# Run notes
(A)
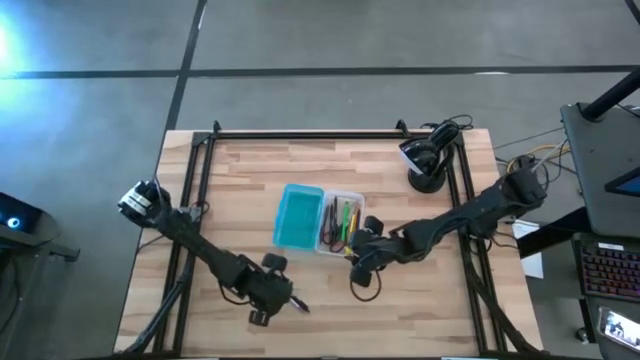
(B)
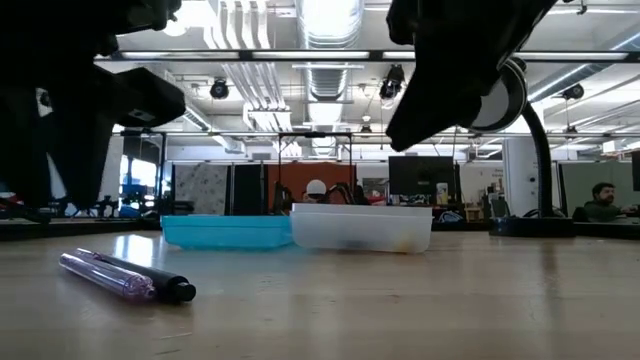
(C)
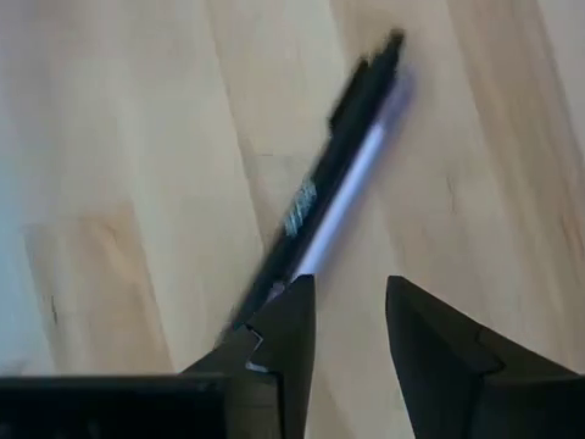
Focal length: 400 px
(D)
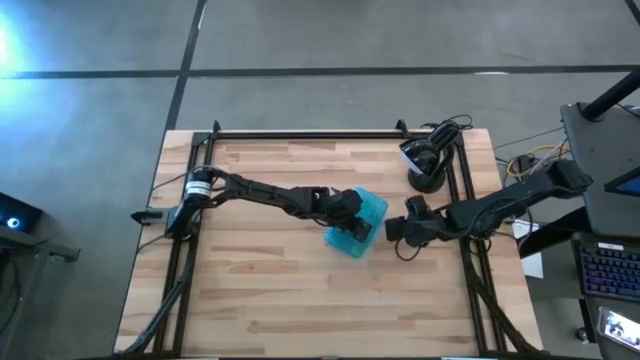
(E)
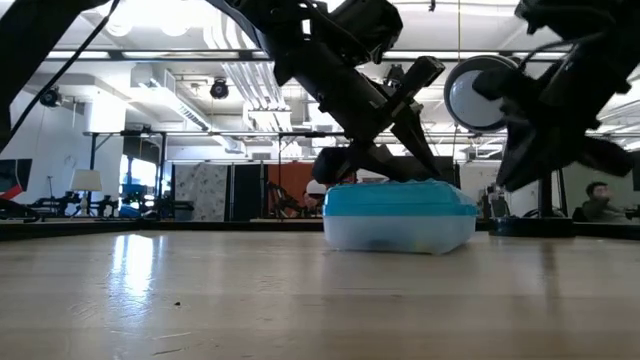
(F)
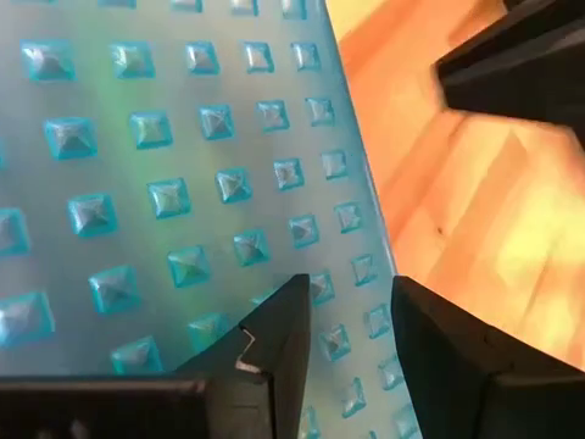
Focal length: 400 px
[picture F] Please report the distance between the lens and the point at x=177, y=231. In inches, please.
3.8
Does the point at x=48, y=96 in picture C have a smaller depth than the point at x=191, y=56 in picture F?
nope
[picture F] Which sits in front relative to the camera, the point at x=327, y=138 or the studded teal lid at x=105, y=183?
studded teal lid at x=105, y=183
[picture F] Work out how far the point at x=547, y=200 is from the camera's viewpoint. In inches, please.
11.8
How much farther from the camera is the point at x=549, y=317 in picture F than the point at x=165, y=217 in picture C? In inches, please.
5.1
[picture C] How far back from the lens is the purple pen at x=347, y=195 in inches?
5.6
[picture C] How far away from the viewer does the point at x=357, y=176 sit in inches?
5.6
